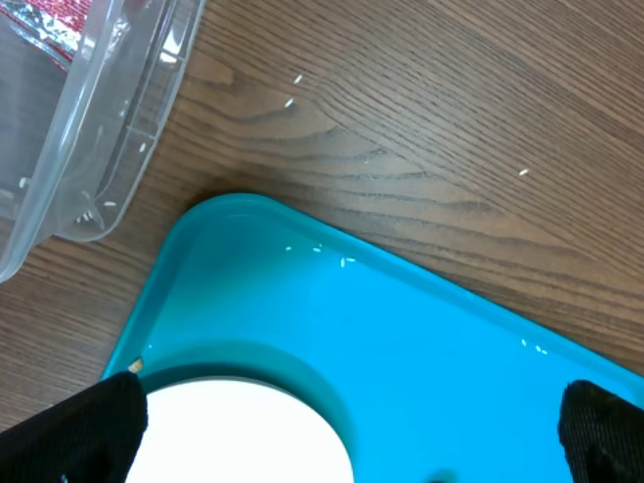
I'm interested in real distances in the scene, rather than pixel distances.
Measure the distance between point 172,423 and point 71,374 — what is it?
71 millimetres

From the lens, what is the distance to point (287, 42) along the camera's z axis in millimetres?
256

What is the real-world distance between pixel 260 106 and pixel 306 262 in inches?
3.92

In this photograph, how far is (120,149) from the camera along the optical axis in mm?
255

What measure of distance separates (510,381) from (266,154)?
0.804ft

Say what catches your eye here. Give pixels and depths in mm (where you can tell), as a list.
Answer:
- plate [239, 436]: 298 mm
- red wrapper [58, 16]
- tub [99, 160]: 253 mm
- teal tray [434, 334]: 306 mm

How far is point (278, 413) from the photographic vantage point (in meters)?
0.293

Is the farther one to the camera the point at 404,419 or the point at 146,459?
the point at 404,419

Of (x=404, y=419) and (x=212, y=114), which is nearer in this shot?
(x=212, y=114)

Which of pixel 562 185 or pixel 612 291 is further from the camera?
pixel 612 291

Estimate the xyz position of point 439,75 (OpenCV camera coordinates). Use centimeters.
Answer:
(7.4, -10.4, 26.8)

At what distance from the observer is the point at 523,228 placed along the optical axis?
0.975 ft

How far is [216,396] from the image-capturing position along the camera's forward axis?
0.937 ft

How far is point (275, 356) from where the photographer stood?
0.978ft

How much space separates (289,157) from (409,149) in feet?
0.253

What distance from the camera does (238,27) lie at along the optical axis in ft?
0.825

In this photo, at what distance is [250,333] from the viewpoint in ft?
0.959

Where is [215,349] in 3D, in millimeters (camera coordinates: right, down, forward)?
(-70, 71, 292)
